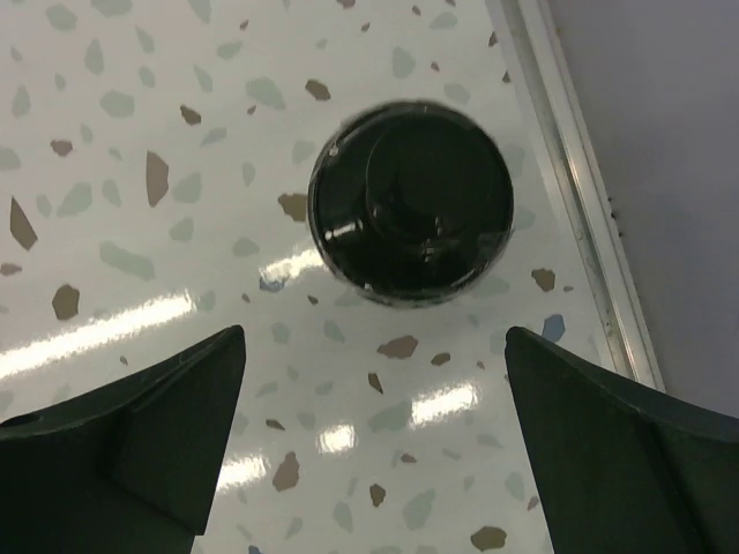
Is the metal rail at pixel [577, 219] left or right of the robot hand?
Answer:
Right.
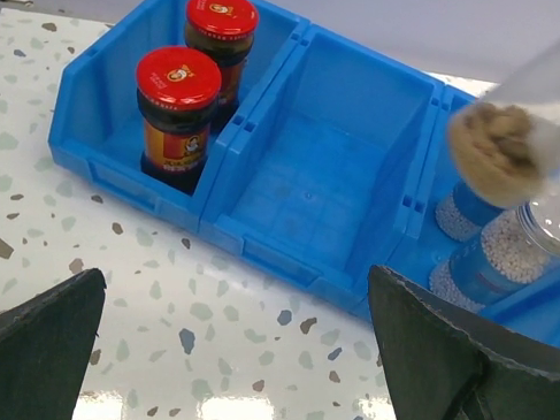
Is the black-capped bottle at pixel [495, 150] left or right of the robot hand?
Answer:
Right.
